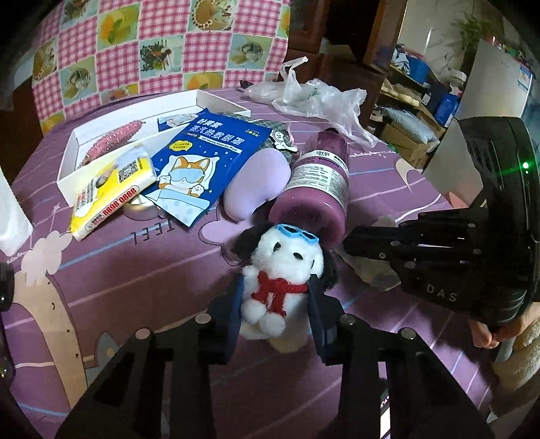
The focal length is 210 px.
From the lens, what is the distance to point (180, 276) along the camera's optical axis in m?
0.134

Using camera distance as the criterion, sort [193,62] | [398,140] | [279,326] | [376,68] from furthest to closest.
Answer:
[398,140] → [376,68] → [193,62] → [279,326]

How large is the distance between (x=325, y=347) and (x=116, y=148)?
27.0 cm

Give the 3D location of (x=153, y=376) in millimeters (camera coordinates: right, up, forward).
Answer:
(-44, -54, 50)

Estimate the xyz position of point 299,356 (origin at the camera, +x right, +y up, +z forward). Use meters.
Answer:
(0.016, -0.082, 0.112)

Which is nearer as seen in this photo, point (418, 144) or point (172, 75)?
point (172, 75)

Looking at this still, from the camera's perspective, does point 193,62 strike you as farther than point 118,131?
Yes

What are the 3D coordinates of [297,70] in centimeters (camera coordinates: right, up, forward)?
(7.7, 51.6, 53.9)

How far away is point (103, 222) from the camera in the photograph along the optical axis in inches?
5.82

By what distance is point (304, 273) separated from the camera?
0.113 meters

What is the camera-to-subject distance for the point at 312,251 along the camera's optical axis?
0.125m

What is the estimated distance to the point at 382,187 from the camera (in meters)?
0.254

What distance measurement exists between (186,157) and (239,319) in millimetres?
156

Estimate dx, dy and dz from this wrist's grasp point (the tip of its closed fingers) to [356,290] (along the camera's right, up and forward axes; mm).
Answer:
(65, -15, 18)

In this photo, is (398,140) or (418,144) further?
(398,140)

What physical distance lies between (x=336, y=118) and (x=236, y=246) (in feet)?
1.033

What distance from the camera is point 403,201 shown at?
0.244 meters

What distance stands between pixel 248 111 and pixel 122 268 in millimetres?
243

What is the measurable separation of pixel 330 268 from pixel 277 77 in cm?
64.8

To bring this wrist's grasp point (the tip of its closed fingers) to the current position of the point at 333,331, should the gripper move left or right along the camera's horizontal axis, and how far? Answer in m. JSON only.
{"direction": "right", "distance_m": 0.024}

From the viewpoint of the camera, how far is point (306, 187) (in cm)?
13.3

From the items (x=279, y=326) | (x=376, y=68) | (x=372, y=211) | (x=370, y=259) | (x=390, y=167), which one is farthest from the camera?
(x=376, y=68)

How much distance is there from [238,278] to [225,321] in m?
0.036

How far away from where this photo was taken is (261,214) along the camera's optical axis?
0.180 metres

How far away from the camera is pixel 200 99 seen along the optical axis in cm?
34.2

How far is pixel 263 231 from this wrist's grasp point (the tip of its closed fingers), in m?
0.033

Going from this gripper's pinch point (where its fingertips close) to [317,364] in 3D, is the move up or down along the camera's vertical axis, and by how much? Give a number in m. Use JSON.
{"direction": "down", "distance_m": 0.053}
